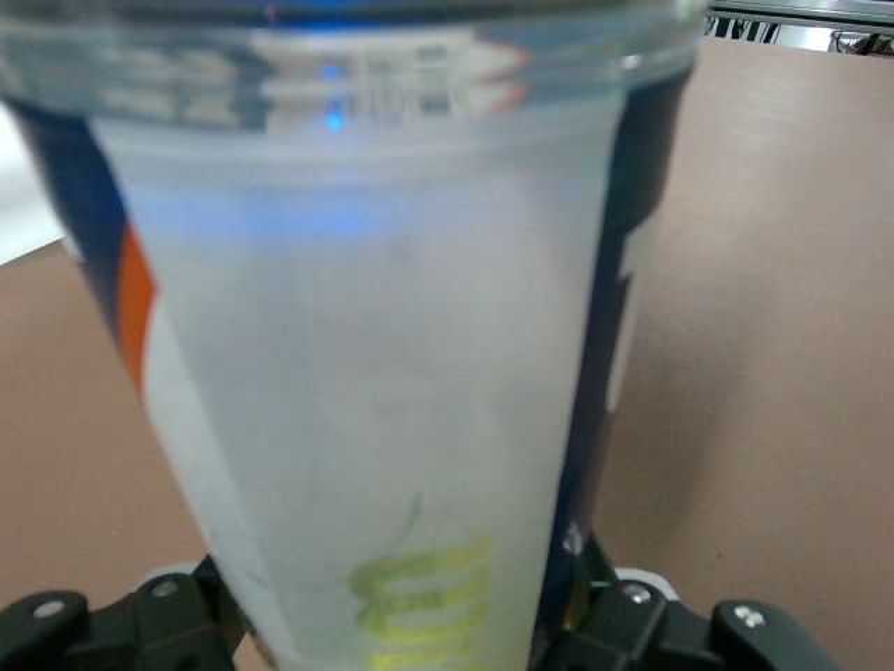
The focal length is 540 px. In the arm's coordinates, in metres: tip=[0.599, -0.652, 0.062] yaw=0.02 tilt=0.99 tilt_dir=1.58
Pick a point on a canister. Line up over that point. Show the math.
Canister: at (377, 378)
Where the gripper would land: (423, 633)
Error right in the picture ≈ -0.001 m
Error up in the picture ≈ -0.036 m (as if seen from straight overhead; perspective puts the point's pixel above the landing spot)
Picture right, in the arm's axes = (cos(yaw), sin(yaw)) = (cos(0.02), sin(0.02)) = (1.000, 0.020)
Picture up, in the arm's axes = (-sin(yaw), cos(yaw)) = (-0.020, 1.000)
Move = error right · picture right + error up · picture up = -0.001 · (1.000, 0.020) + (-0.036) · (-0.020, 1.000) = (0.000, -0.036) m
New position = tip + move = (0.599, -0.652) + (0.000, -0.036) = (0.599, -0.688) m
Distance to move = √(0.000² + (-0.036)²) = 0.036 m
Lined up before moving (within 0.02 m)? 0.036 ≥ 0.02, so no
